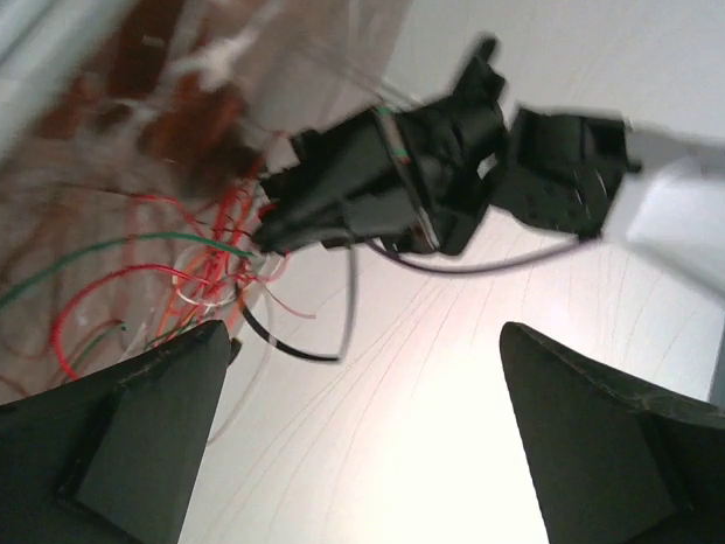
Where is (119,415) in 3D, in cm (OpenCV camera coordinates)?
(-4.2, 2.5, 7.9)

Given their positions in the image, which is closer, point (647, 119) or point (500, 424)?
point (647, 119)

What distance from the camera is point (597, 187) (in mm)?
272

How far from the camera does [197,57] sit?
0.16m

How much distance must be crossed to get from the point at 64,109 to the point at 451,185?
0.821 ft

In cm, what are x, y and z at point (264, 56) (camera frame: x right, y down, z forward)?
(-4.6, -10.0, 21.3)

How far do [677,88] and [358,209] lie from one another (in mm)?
568

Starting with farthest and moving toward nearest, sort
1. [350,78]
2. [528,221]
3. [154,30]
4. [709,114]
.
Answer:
[709,114] → [350,78] → [528,221] → [154,30]

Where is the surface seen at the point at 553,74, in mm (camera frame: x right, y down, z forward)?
(267, -276, 631)

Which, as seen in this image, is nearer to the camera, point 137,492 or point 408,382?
point 137,492

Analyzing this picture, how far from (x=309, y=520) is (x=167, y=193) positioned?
0.69 m

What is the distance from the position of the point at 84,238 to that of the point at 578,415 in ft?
0.51

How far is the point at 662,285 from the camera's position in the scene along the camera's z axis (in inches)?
33.51

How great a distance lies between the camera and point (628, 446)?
0.07 m

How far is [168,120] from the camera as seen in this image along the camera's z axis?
0.536 feet

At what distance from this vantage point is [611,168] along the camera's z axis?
0.863 feet

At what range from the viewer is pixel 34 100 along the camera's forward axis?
104 millimetres

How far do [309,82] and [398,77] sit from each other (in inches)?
19.72

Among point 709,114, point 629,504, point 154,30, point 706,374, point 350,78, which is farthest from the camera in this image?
point 706,374

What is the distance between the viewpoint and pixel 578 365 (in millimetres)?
103

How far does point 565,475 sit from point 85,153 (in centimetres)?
15.2

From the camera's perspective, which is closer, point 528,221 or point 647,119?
point 528,221

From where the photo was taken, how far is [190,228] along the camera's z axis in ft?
0.82
